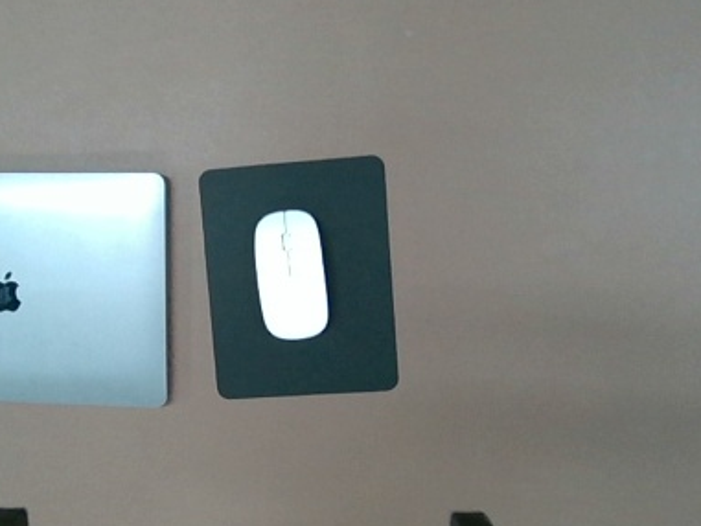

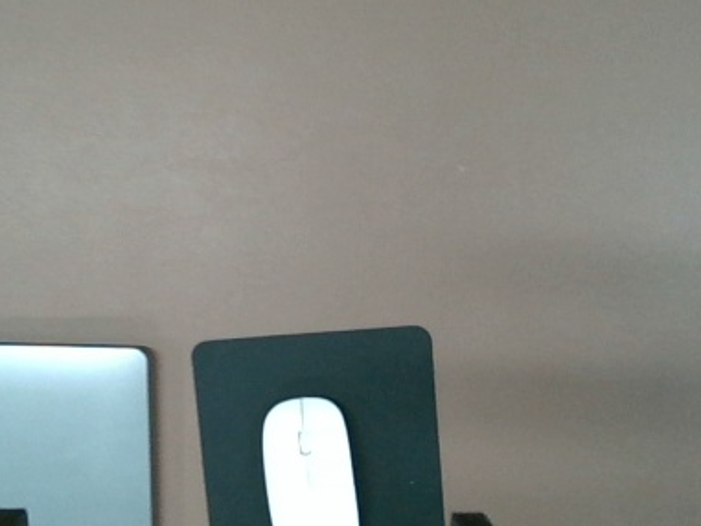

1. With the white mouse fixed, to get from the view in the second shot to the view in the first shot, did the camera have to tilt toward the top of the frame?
No.
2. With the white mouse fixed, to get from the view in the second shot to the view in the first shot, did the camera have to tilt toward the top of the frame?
No.
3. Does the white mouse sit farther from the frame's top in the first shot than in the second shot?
No.
